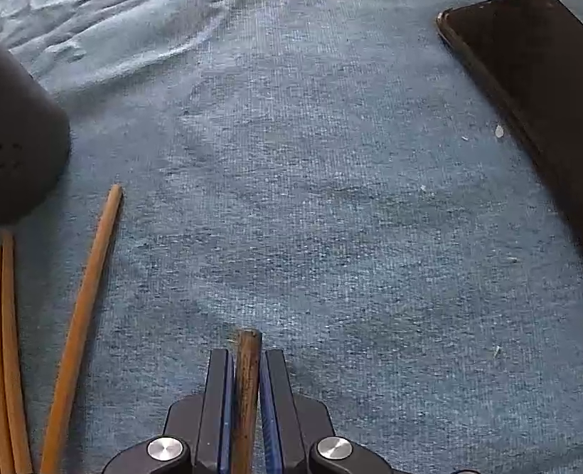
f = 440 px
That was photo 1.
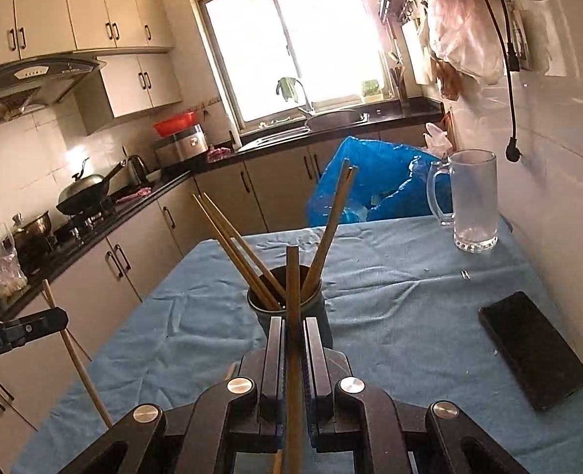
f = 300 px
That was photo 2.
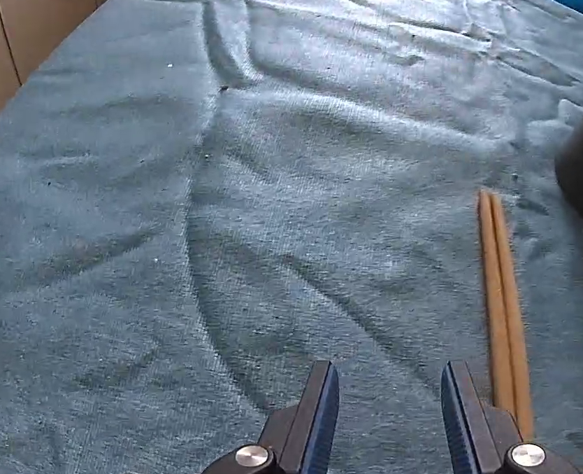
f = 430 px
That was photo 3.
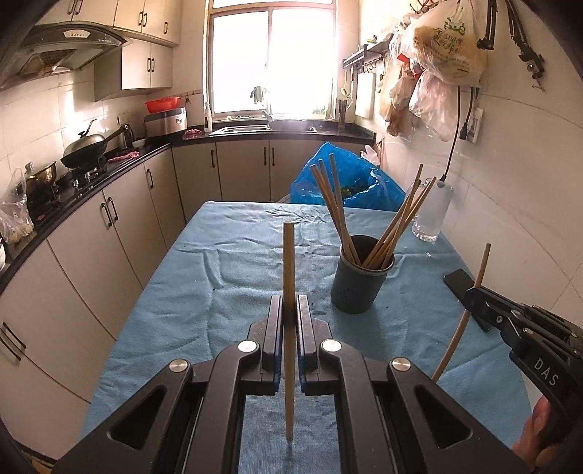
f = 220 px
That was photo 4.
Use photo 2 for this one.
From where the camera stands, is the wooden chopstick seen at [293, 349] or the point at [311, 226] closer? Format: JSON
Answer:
{"estimate": "wooden chopstick seen at [293, 349]"}
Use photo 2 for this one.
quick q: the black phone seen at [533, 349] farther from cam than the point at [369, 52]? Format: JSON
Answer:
{"estimate": false}
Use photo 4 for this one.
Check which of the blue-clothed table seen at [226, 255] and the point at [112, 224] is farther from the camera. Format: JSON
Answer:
{"estimate": "point at [112, 224]"}
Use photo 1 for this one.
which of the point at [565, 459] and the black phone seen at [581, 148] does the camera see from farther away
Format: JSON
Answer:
{"estimate": "black phone seen at [581, 148]"}
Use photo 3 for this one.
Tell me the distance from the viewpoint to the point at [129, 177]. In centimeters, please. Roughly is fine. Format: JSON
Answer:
{"estimate_cm": 19}
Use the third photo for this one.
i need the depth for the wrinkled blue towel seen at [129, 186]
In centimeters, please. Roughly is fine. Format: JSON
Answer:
{"estimate_cm": 19}
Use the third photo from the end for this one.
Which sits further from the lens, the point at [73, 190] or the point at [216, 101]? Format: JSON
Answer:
{"estimate": "point at [216, 101]"}
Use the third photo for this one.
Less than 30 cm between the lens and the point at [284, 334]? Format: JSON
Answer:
{"estimate": true}
